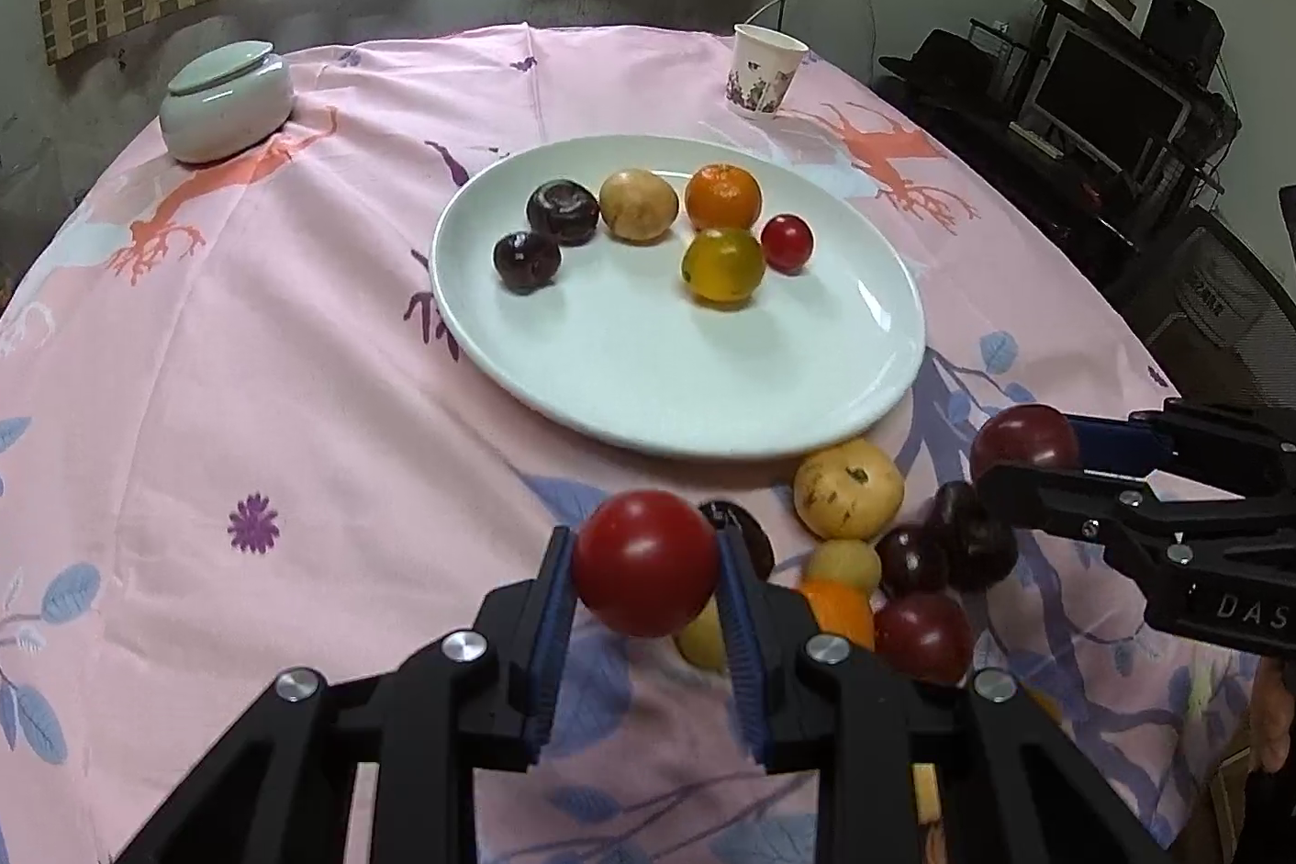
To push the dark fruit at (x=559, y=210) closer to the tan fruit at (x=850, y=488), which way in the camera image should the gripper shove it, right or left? Right
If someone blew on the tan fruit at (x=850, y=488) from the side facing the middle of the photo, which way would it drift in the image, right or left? Right
